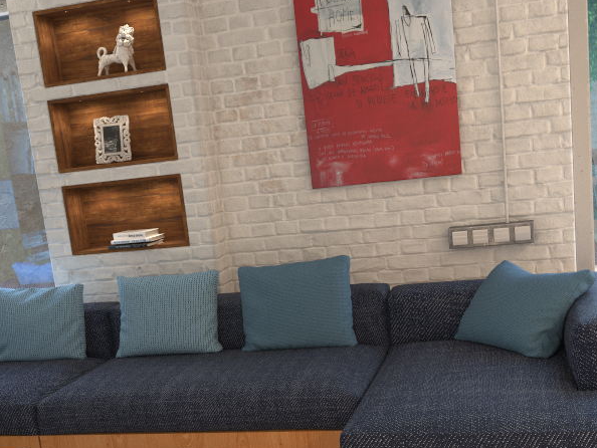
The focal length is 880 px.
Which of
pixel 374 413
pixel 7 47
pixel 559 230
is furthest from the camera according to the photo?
pixel 7 47

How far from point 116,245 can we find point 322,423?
180 cm

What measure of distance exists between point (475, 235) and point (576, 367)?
1263 mm

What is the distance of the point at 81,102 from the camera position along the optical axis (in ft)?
15.8

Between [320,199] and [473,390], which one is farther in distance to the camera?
[320,199]

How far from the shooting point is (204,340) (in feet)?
13.5

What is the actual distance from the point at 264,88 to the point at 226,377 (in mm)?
1609

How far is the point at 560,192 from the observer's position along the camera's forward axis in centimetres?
426

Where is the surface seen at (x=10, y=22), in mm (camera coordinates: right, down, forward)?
(-1483, -1022, 4660)

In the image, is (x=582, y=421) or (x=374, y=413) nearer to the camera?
(x=582, y=421)

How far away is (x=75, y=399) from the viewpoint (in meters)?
3.66

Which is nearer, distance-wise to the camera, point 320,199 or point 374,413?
point 374,413

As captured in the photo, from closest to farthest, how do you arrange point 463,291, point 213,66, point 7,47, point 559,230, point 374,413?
1. point 374,413
2. point 463,291
3. point 559,230
4. point 213,66
5. point 7,47

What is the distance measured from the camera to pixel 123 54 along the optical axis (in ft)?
15.0

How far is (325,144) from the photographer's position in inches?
176

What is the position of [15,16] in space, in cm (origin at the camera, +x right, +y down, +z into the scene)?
(-145, -105, 465)

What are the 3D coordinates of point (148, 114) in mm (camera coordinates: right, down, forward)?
(-792, -568, 4716)

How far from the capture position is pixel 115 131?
470cm

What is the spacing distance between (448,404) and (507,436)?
0.91ft

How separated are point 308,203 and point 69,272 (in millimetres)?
1357

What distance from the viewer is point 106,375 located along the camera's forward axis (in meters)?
3.90

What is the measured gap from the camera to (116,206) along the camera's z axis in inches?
190

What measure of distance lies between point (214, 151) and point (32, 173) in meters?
1.15
